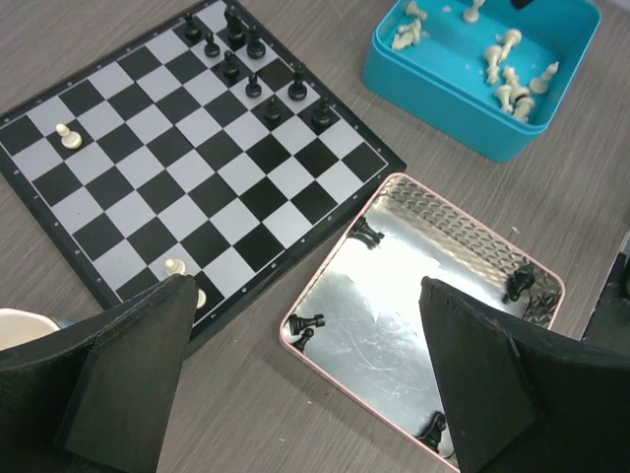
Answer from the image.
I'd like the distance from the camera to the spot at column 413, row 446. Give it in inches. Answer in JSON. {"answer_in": 12.1}
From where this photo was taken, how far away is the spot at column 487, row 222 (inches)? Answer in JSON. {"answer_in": 14.7}
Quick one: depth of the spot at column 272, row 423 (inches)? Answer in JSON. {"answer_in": 12.0}
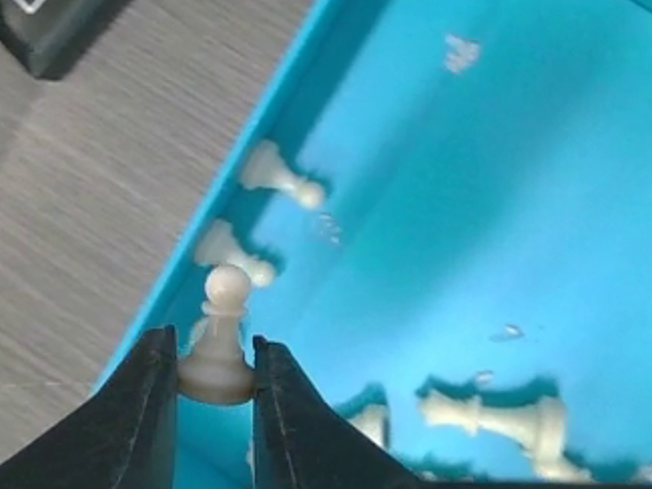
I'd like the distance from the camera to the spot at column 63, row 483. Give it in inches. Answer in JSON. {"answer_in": 2.9}
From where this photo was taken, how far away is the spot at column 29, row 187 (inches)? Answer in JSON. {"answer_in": 9.7}
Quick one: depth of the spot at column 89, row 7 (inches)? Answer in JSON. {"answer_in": 8.6}
